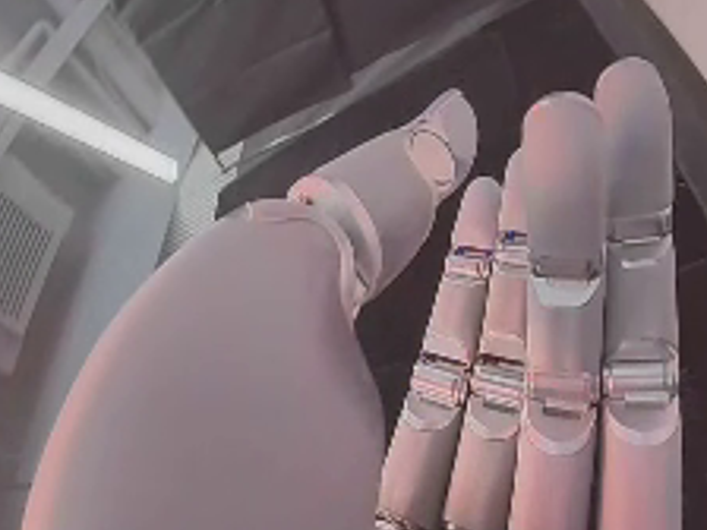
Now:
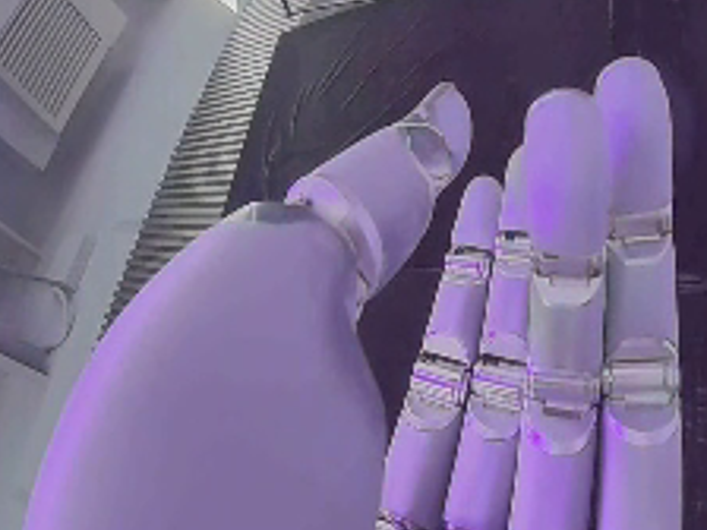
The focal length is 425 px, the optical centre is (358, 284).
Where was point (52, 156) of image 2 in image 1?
[17, 359]
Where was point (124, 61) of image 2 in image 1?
[77, 254]
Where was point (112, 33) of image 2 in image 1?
[61, 229]
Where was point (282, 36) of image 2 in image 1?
[221, 193]
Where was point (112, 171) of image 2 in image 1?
[79, 365]
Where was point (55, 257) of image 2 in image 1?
[35, 460]
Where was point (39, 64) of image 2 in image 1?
out of view
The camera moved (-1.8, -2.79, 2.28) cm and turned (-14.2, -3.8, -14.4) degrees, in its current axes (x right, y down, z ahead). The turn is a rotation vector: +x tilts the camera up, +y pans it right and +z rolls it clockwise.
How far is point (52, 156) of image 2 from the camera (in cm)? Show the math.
Same point in image 1: (17, 359)
Lens distortion: too large to triangulate
Depth by eye ≈ 149.3 cm
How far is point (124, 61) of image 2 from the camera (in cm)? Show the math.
Same point in image 1: (77, 254)
Lens distortion: too large to triangulate
Depth by eye ≈ 169.5 cm
